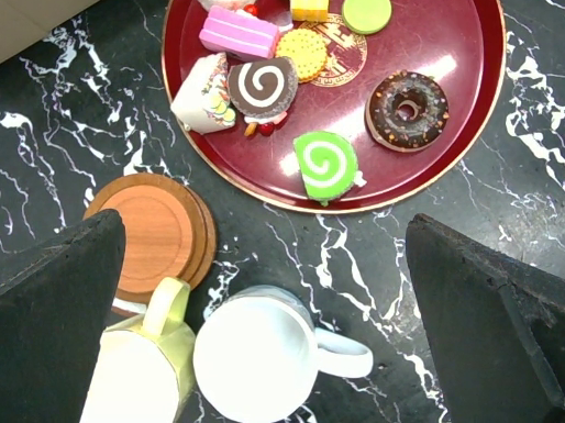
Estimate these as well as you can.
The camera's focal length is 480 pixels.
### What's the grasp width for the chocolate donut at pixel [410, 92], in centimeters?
Probably around 6.5 centimeters.

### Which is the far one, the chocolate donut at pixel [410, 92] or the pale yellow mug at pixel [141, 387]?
Farther: the chocolate donut

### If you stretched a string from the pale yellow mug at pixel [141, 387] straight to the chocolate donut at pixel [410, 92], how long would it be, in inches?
It comes to 11.9 inches.

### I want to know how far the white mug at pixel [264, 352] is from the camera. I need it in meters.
That's 0.342 meters.

